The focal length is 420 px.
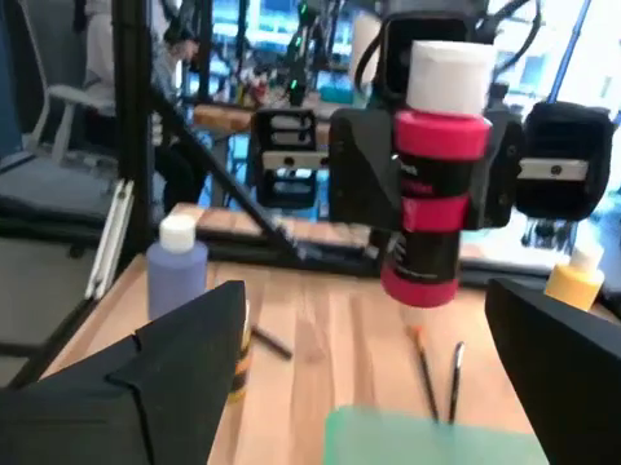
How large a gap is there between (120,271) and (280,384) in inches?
11.18

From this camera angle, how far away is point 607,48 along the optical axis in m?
3.46

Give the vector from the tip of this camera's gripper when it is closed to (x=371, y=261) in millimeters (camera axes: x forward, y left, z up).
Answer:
(525, -76, -26)

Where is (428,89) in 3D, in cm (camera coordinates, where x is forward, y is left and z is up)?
(13.3, -3.8, 4.6)

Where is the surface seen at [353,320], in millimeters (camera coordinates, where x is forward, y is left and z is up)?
(536, -56, -113)

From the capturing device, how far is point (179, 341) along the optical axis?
0.237 feet

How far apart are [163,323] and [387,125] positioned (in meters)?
0.15

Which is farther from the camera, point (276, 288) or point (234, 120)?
point (234, 120)

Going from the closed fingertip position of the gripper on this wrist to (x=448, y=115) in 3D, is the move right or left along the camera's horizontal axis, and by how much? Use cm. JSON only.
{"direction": "right", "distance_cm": 2.7}

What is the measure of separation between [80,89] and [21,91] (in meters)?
1.77

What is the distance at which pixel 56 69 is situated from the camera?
188.0 centimetres

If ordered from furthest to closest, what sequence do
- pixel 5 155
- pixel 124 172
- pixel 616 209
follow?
pixel 616 209 → pixel 5 155 → pixel 124 172

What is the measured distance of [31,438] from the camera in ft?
0.14

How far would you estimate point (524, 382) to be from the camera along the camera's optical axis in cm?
8.9

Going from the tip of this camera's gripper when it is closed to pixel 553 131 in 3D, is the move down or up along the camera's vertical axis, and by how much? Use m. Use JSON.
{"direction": "up", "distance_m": 0.070}

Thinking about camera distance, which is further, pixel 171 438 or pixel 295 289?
pixel 295 289

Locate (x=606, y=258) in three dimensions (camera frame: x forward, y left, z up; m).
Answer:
(2.947, -2.175, -0.196)

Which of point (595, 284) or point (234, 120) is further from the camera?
point (234, 120)

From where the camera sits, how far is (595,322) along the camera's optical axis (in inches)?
3.04

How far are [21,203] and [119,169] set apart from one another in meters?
0.20

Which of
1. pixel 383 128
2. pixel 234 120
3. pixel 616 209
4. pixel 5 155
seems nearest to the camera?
pixel 383 128

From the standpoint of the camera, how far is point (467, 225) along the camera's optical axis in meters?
0.15

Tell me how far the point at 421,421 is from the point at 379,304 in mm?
254

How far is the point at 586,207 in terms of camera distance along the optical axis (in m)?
0.21

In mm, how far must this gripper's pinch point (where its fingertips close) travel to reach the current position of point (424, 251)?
50

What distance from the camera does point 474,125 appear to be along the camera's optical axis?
132mm

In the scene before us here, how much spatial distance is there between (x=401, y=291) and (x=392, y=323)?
1.313 feet
